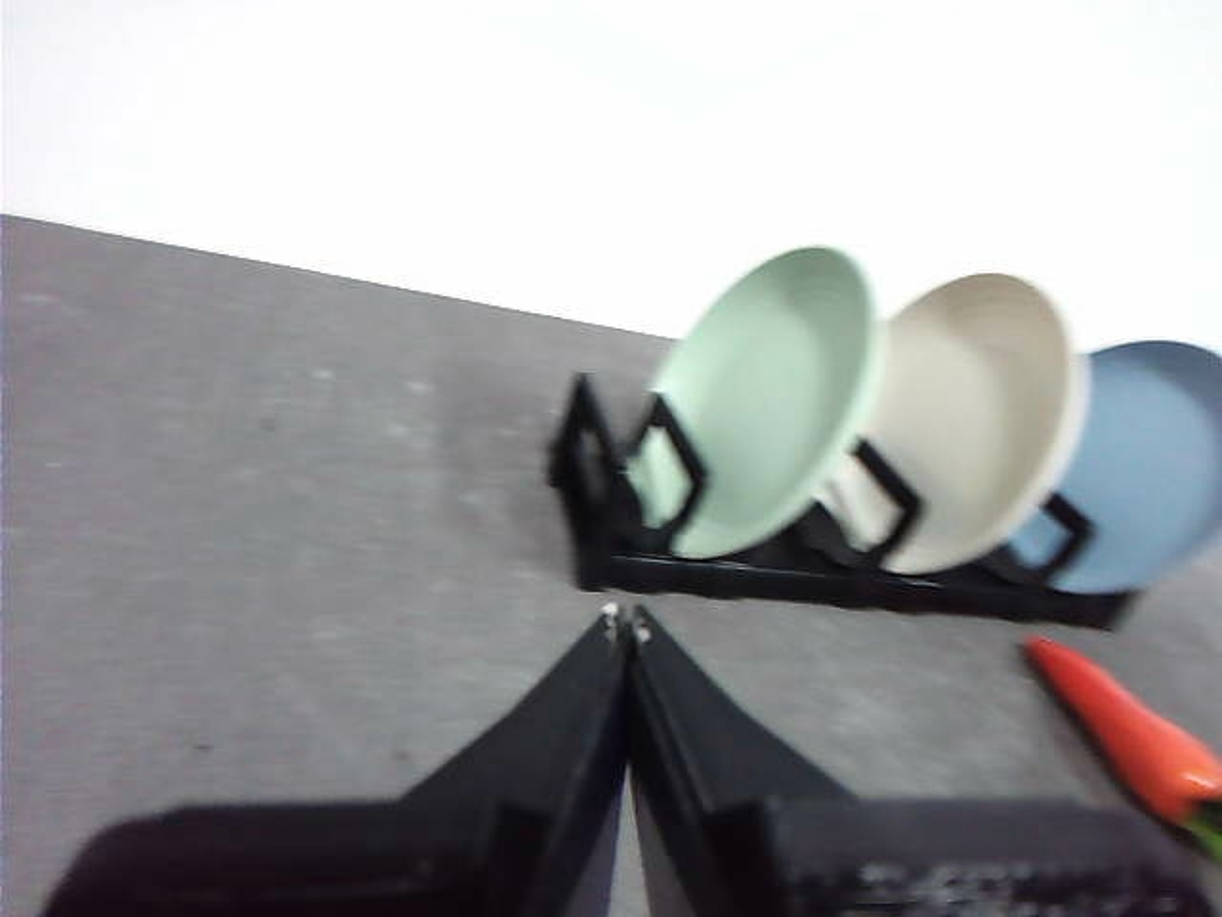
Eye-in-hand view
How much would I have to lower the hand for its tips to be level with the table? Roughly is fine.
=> 0.20m
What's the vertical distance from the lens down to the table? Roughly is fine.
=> 0.29m
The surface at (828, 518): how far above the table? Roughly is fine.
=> 0.02m
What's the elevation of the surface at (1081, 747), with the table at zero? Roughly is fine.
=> 0.00m
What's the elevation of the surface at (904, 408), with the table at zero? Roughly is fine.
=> 0.10m
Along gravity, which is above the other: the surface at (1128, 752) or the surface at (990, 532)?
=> the surface at (990, 532)
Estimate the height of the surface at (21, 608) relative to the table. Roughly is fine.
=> 0.00m
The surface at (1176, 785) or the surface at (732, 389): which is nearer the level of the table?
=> the surface at (1176, 785)
